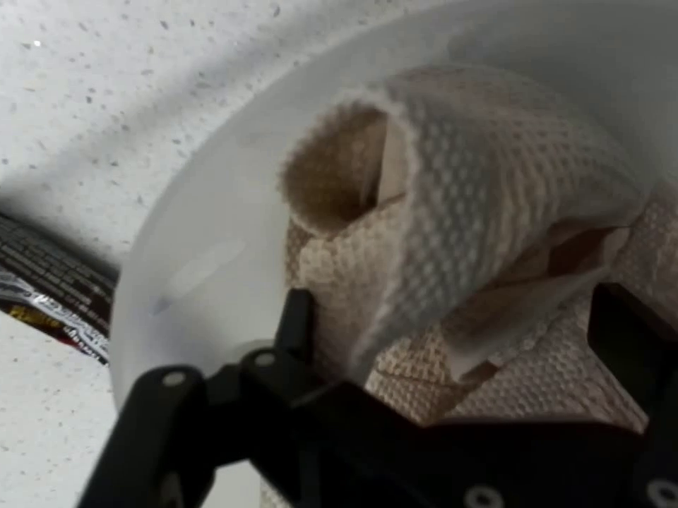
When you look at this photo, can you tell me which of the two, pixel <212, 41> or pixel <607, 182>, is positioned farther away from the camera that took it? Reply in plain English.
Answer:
That would be pixel <212, 41>.
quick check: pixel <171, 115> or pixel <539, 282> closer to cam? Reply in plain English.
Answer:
Closer: pixel <539, 282>
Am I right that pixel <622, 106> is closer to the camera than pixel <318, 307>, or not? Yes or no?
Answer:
no
